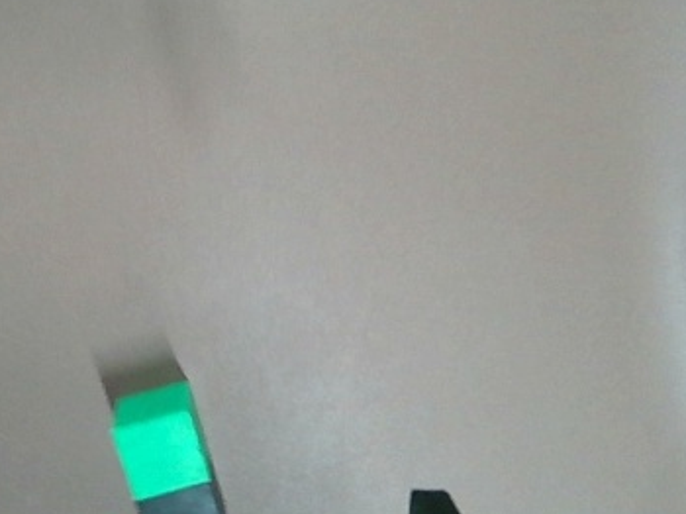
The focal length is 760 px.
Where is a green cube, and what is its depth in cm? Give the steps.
Pixel: (157, 432)
Edge pixels: (146, 392), (172, 490)
Apparent size = sqrt((172 - 146)^2 + (490 - 392)^2) = 101 px
Physical size ≈ 4.2 cm
Depth = focal length * physical size / apparent size = 760 * 4.2 / 101 = 31.6 cm
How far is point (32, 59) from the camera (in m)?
0.296
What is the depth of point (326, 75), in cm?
30.4
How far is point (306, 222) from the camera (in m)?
0.318
